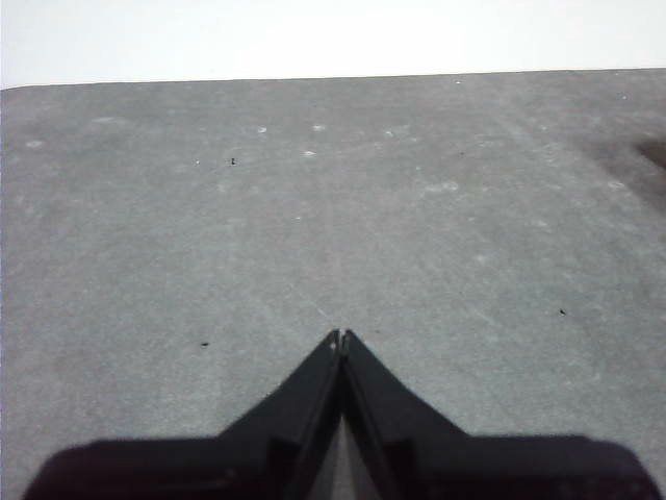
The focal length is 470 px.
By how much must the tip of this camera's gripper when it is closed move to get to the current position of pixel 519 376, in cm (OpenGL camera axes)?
(9.6, -4.1, -12.2)

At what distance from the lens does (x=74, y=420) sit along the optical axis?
0.23 metres

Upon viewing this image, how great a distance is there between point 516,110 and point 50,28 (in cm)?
60.4

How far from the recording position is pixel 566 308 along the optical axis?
299mm

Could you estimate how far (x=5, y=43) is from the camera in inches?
24.00

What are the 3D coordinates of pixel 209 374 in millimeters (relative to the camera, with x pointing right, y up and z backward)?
(-70, -66, -253)

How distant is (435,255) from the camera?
34.3cm

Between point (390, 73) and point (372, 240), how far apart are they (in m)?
0.44

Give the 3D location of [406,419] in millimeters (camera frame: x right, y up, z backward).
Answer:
(12, -30, -84)

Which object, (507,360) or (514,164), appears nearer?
(507,360)

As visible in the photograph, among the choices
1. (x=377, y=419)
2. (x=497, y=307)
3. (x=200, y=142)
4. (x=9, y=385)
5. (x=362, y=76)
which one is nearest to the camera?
(x=377, y=419)

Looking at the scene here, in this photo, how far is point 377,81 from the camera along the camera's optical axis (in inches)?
26.92

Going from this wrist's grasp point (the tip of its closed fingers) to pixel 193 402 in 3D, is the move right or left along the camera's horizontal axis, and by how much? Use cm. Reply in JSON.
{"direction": "left", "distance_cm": 7.4}

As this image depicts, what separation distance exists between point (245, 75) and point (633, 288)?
22.15 inches

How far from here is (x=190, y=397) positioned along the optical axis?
24.0cm

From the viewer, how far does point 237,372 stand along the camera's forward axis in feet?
0.83

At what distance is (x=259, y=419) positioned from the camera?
0.09m

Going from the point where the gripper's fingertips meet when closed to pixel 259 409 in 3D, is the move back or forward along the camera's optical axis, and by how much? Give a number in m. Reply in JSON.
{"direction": "back", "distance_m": 0.045}

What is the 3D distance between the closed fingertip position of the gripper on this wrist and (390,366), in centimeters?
13.4

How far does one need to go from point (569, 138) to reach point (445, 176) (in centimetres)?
18.1

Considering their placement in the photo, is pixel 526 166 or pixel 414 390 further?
pixel 526 166

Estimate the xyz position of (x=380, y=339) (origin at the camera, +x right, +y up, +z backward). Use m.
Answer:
(0.023, -0.051, -0.275)

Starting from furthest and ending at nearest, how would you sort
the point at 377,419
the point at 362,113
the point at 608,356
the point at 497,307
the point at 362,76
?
the point at 362,76 > the point at 362,113 > the point at 497,307 > the point at 608,356 > the point at 377,419

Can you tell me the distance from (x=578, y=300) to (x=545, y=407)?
96 millimetres

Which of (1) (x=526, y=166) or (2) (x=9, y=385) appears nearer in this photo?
(2) (x=9, y=385)

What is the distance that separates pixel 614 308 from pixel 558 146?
0.26 m

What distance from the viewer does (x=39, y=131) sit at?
0.52 metres
